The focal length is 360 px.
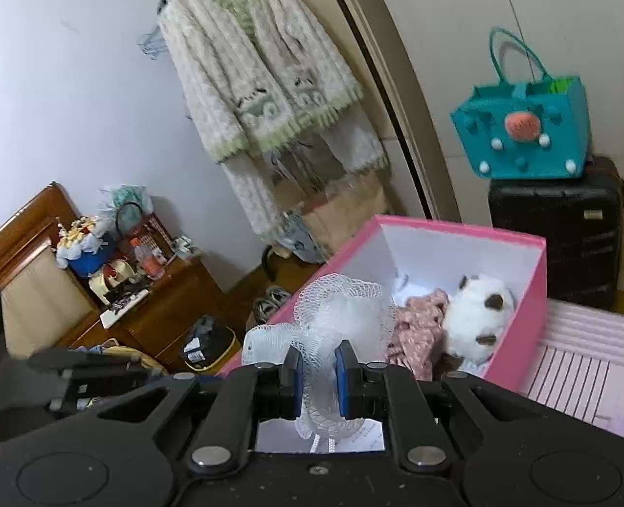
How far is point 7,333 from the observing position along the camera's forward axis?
1.059 metres

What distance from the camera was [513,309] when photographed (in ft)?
0.967

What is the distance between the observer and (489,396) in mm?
78

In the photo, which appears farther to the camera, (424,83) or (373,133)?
(373,133)

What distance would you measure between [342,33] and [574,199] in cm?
89.2

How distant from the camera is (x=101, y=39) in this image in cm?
114.2

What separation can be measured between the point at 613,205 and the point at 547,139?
209 mm

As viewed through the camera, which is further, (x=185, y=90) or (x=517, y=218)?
(x=185, y=90)

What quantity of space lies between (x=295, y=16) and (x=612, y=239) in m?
1.088

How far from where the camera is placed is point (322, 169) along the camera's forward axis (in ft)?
5.175

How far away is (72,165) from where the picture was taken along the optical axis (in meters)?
1.221

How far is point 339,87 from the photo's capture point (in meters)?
1.093

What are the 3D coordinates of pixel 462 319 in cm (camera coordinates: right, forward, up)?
(13.4, 30.2, -5.8)

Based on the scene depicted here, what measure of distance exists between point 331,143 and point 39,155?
117.5cm

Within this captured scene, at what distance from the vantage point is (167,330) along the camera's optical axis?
1.248 meters

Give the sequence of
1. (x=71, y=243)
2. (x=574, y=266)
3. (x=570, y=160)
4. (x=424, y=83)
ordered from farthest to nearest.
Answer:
(x=71, y=243) → (x=424, y=83) → (x=574, y=266) → (x=570, y=160)

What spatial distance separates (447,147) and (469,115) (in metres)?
0.315

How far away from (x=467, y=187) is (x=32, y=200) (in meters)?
1.610

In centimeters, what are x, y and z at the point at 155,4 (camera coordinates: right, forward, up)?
(-68.3, 121.7, 109.6)

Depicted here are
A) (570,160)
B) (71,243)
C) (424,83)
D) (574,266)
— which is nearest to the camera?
(570,160)

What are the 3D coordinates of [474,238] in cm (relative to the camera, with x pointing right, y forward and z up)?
(15.3, 32.2, 1.5)

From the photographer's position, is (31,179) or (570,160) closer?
(570,160)

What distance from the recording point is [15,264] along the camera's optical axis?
43.70 inches
